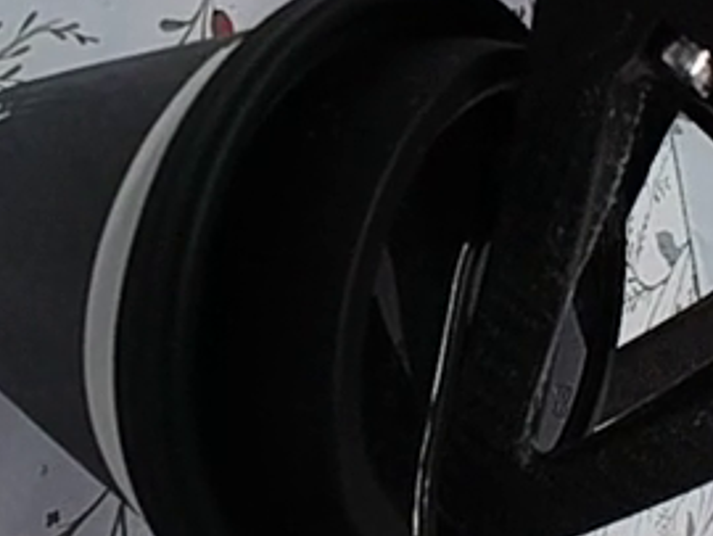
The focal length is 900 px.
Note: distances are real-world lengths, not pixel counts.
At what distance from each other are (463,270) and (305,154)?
2.4cm

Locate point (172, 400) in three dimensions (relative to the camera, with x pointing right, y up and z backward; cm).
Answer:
(-1.9, -1.4, -9.0)

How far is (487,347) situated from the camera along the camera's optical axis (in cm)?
9.8

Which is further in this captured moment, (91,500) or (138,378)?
(91,500)

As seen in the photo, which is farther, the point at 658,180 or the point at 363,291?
the point at 658,180

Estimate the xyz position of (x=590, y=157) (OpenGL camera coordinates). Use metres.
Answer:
(0.023, 0.010, -0.085)

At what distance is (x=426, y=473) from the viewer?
4.06 inches

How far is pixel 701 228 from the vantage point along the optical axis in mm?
476

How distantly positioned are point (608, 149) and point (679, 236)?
0.397 m

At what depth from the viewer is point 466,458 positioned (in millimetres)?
103

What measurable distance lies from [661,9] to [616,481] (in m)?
0.051

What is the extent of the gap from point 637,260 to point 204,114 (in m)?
0.361

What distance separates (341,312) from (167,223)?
20mm

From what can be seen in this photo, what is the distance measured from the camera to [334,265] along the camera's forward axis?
0.291ft

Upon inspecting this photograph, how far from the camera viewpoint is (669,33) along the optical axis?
77 mm

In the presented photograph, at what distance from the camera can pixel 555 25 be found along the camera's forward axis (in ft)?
0.268

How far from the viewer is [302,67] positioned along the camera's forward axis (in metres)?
0.095

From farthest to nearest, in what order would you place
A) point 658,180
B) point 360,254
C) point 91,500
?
point 658,180 > point 91,500 > point 360,254

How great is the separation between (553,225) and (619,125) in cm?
1.2

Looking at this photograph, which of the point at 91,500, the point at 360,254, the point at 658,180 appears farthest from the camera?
the point at 658,180

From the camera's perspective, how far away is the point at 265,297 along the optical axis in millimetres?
91

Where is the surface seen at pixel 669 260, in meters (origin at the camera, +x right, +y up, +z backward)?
(0.162, 0.001, -0.448)
